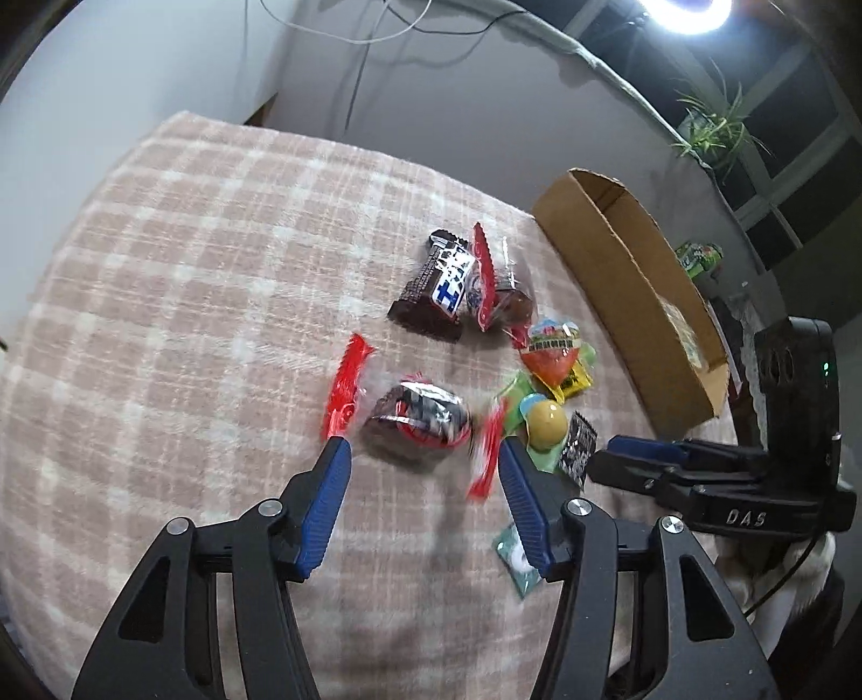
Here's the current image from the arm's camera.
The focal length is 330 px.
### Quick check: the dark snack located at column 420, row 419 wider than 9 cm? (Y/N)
N

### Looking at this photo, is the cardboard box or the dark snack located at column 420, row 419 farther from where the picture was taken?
the cardboard box

